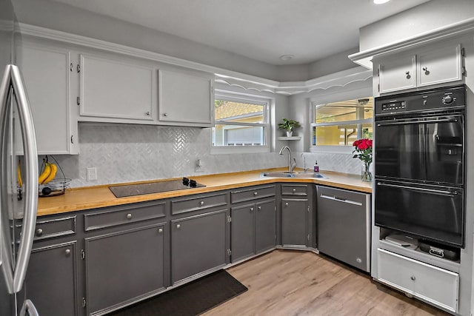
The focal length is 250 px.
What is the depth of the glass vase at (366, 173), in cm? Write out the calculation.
Edges: (366, 163), (366, 181)
Actual size ≈ 20.3 cm
Apparent size = 181 - 163 = 18 px
Depth = focal length · actual size / apparent size = 250 · 20.3 / 18 = 281.9 cm
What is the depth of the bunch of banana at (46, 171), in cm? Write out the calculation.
Edges: (52, 162), (42, 184)
Actual size ≈ 19.2 cm
Apparent size = √((52 - 42)² + (184 - 162)²) = 24 px
Depth = focal length · actual size / apparent size = 250 · 19.2 / 24 = 200.0 cm
